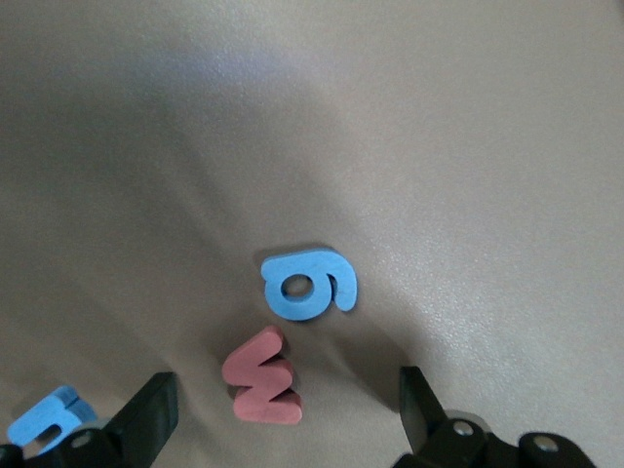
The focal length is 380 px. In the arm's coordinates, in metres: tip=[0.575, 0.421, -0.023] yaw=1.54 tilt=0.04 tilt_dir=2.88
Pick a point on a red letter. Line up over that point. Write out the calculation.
Red letter: pixel (263, 389)
Spot straight below the gripper: (289, 372)
Error right in the picture ≈ -0.008 m
Error up in the picture ≈ 0.006 m (measured in the arm's xy plane; from this camera angle, the point appears below the landing spot)
Picture right, in the arm's axes = (cos(yaw), sin(yaw)) = (cos(1.54), sin(1.54)) = (0.031, 1.000)
Picture up, in the arm's axes = (-sin(yaw), cos(yaw)) = (-1.000, 0.031)
Move = error right × picture right + error up × picture up = -0.008 × (0.031, 1.000) + 0.006 × (-1.000, 0.031) = (-0.006, -0.008) m
Goal = tip + move = (0.575, 0.421) + (-0.006, -0.008) = (0.569, 0.413) m
Distance to move = √((-0.006)² + (-0.008)²) = 0.010 m
Lined up to begin with (within 0.02 m)? 0.010 < 0.02, so yes
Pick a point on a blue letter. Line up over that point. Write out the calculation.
Blue letter: pixel (309, 283)
Spot straight below the gripper: (289, 372)
Error right in the picture ≈ 0.010 m
Error up in the picture ≈ 0.043 m
Picture right, in the arm's axes = (cos(yaw), sin(yaw)) = (cos(1.54), sin(1.54)) = (0.031, 1.000)
Picture up, in the arm's axes = (-sin(yaw), cos(yaw)) = (-1.000, 0.031)
Move = error right × picture right + error up × picture up = 0.010 × (0.031, 1.000) + 0.043 × (-1.000, 0.031) = (-0.043, 0.011) m
Goal = tip + move = (0.575, 0.421) + (-0.043, 0.011) = (0.532, 0.432) m
Distance to move = √((-0.043)² + 0.011²) = 0.044 m
Lined up to begin with (within 0.02 m)? 0.044 ≥ 0.02, so no
